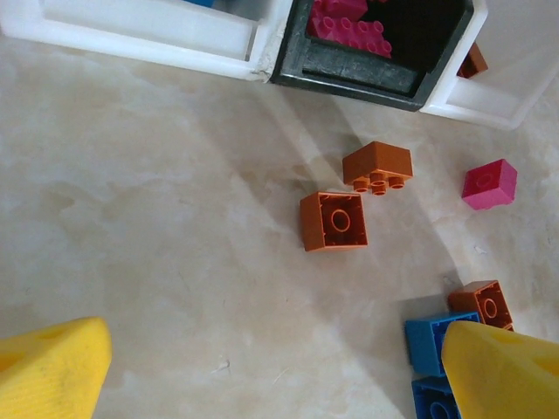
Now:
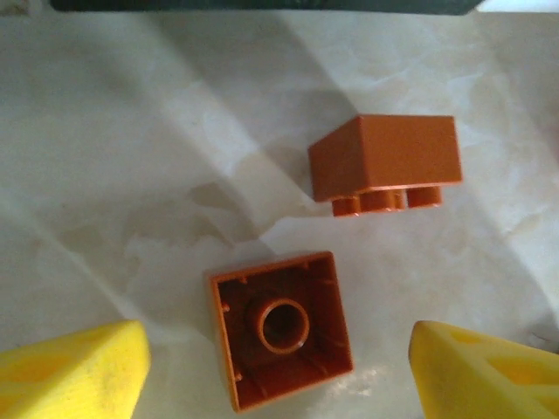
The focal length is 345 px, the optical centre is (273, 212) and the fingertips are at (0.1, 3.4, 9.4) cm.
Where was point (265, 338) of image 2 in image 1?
[333, 223]
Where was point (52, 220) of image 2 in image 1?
[238, 165]
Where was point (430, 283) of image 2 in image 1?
[395, 236]
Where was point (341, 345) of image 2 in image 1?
[362, 233]
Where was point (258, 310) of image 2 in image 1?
[331, 211]
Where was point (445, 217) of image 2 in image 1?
[402, 206]
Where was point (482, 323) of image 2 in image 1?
[419, 265]
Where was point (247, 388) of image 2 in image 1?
[327, 240]
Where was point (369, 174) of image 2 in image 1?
[376, 164]
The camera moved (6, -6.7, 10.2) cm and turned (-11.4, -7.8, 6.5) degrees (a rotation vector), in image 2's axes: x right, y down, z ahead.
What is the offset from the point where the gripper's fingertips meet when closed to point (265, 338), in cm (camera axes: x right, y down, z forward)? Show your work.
Match in image 1: (333, 223)
Lens distortion: small
With the camera's turn undone = (333, 223) rotated by (11.4, 7.8, -6.5) degrees = (381, 143)
Parallax in y = 143 - 338 = -195 px
Pixels from centre = 143 - 212 = -69 px
Depth = (focal length * move down - pixels from centre * move ahead) / parallax = (345 * (-6.7) - (-69) * 10.2) / (-195) = (-2311.5 - (-703.8)) / (-195) = -1607.7 / (-195) = 8.2 cm
Right of the camera = (x - centre x) * depth / focal length = (265 - 273) * 8.2 / 345 = -0.2 cm
Down from the camera = (y - centre y) * depth / focal length = (338 - 212) * 8.2 / 345 = 3.0 cm
Offset = (right, down, depth) - fingertips = (-0.2, 3.0, 8.2) - (0.1, 3.4, 9.4) = (-0.3, -0.4, -1.2) cm
Between the fingers? yes
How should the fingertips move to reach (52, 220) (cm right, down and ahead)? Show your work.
Match in image 1: (238, 165)
Lens distortion: small
With the camera's turn undone = (238, 165) rotated by (11.4, 7.8, -6.5) degrees = (275, 95)
Parallax in x = 275 - 52 = 223 px
Pixels from centre = 275 - 273 = 2 px
Depth = (focal length * move right - pixels from centre * move ahead) / parallax = (345 * 6 - 2 * 10.2) / 223 = (2070 - 20.4) / 223 = 2049.6 / 223 = 9.2 cm
Right of the camera = (x - centre x) * depth / focal length = (52 - 273) * 9.2 / 345 = -5.9 cm
Down from the camera = (y - centre y) * depth / focal length = (220 - 212) * 9.2 / 345 = 0.2 cm
Offset = (right, down, depth) - fingertips = (-5.9, 0.2, 9.2) - (0.1, 3.4, 9.4) = (-6.0, -3.2, -0.2) cm
Between the fingers? no
